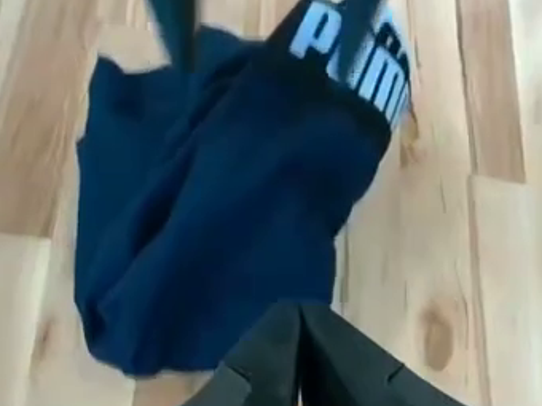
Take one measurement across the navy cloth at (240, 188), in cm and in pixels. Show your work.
Actual size: about 13.9 cm
Edge pixels: (76, 236), (384, 148)
Size in the image = sqrt((384 - 76)^2 + (236 - 148)^2) = 320 px
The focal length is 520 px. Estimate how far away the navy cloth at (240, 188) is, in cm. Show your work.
Depth = focal length * actual size / size in the image = 520 * 13.9 / 320 = 22.6 cm
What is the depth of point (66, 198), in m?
0.24
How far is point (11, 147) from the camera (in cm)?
23.6
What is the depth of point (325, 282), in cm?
22.2
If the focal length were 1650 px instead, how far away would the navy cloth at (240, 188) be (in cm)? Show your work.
Depth = focal length * actual size / size in the image = 1650 * 13.9 / 320 = 71.7 cm
